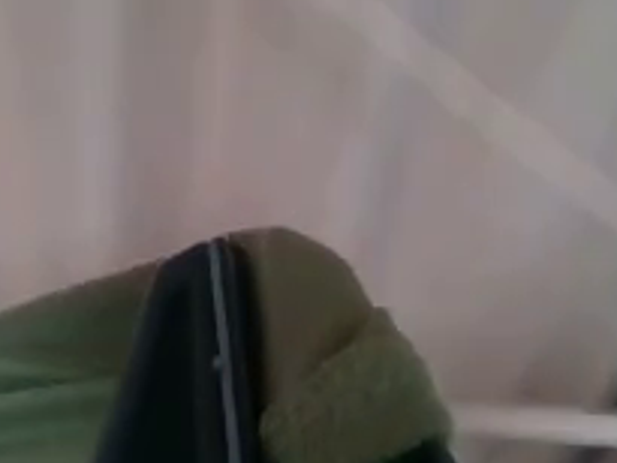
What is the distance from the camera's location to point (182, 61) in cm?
70.9

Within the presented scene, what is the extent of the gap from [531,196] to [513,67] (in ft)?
0.447

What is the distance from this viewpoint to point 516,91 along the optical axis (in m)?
0.788

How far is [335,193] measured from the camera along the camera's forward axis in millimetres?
821

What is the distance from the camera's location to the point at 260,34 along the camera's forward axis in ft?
2.319

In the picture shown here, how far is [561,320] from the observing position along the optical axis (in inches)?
38.74

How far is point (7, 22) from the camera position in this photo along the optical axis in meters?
0.666

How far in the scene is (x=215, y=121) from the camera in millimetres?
750

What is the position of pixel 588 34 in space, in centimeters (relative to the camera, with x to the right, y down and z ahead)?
(19.7, -14.0, 76.0)

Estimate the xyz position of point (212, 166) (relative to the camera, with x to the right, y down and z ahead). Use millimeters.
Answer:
(-79, -50, 780)

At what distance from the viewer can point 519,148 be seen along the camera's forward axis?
82.6cm

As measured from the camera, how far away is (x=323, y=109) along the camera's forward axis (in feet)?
2.493

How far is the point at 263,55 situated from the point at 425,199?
211mm

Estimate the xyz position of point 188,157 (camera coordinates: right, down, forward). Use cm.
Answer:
(-9.6, -5.7, 76.8)
